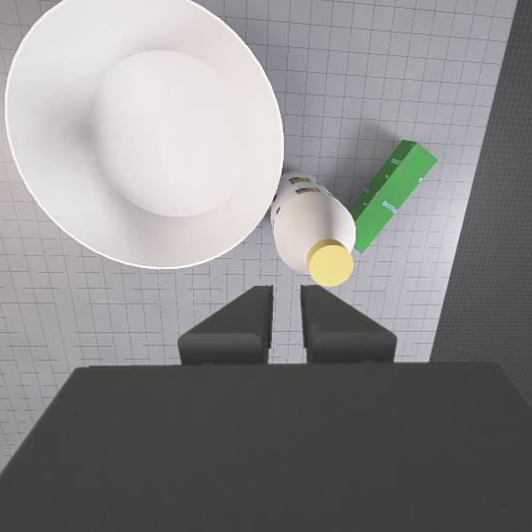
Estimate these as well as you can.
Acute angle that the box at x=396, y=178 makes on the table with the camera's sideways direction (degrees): 56
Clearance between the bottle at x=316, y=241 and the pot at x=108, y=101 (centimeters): 0.4
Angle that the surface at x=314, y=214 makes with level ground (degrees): 63
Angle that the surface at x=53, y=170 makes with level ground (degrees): 72
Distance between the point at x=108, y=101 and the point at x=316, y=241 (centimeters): 27.8
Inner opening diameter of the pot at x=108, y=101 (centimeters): 22.4
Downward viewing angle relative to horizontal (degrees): 68
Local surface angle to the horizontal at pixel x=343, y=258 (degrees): 0
